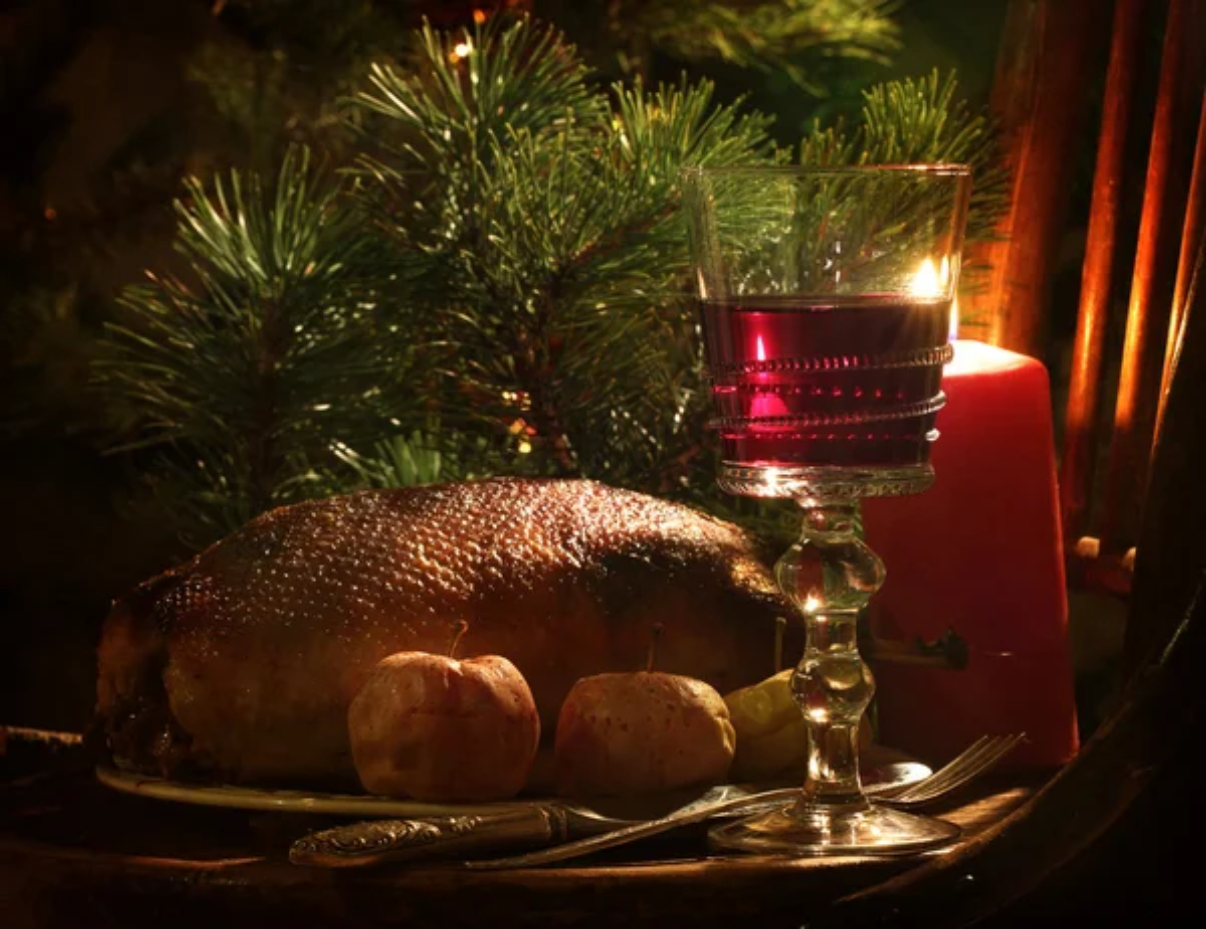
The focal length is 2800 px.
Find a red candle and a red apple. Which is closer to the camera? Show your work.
Red candle: at (981, 572), depth ~ 83.3 cm
Red apple: at (445, 728), depth ~ 74.2 cm
Comparison: 74.2 < 83.3
Answer: red apple
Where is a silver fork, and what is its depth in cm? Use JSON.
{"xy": [899, 799], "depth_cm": 75.8}
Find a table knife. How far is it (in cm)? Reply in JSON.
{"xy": [543, 823], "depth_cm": 70.6}
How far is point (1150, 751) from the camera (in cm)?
60.9
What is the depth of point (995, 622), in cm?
83.2
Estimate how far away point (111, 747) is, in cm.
80.2
